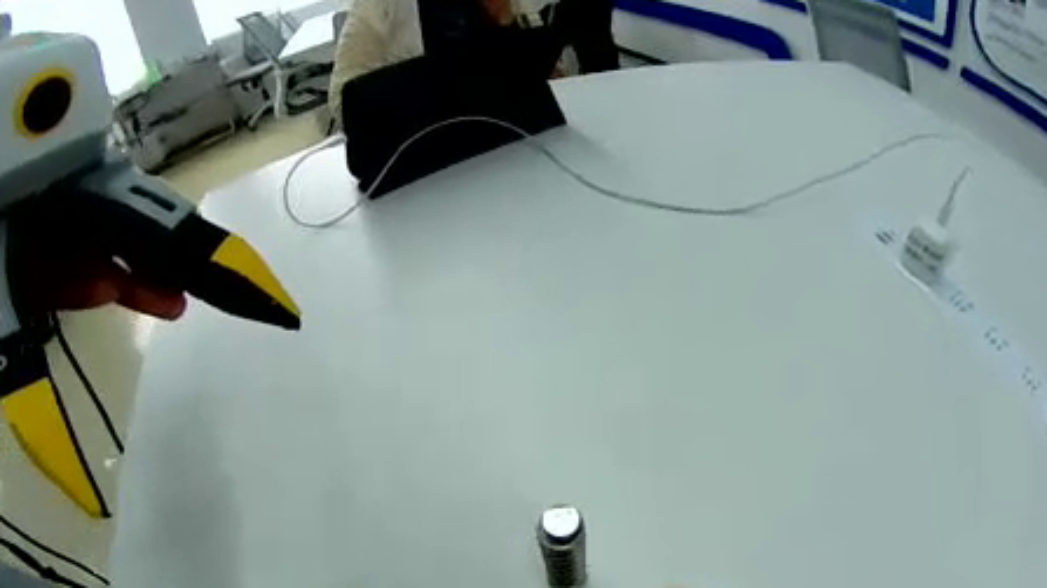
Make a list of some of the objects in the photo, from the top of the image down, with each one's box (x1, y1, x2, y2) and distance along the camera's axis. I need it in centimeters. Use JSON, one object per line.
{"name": "gray mesh chair", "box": [239, 12, 328, 117], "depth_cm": 166.5}
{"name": "black laptop", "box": [344, 56, 564, 197], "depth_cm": 37.5}

